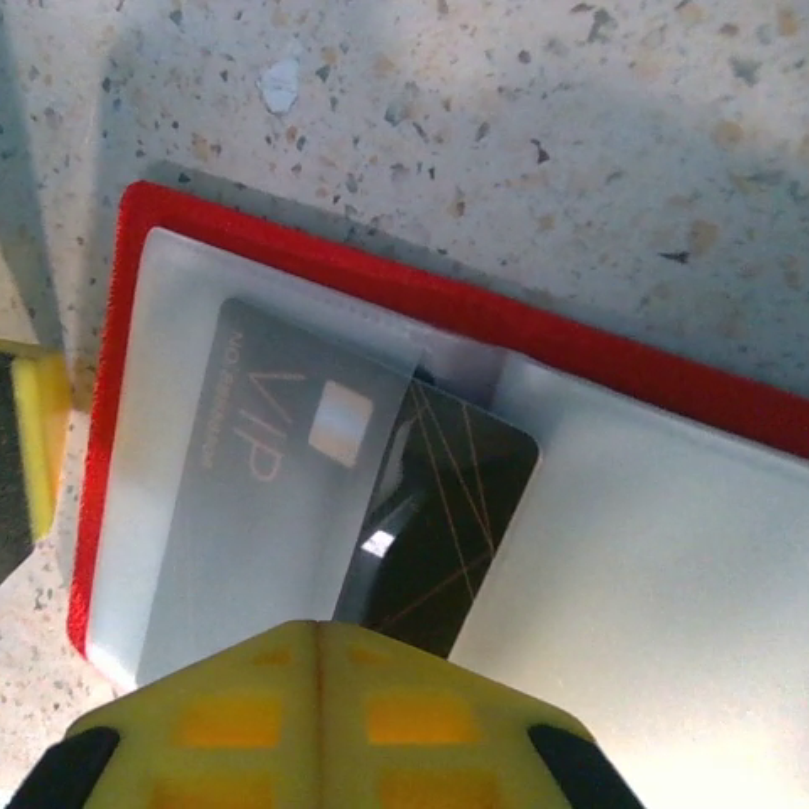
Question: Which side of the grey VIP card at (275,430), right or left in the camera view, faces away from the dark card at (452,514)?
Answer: left

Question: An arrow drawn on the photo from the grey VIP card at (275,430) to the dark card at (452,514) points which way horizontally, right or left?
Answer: right

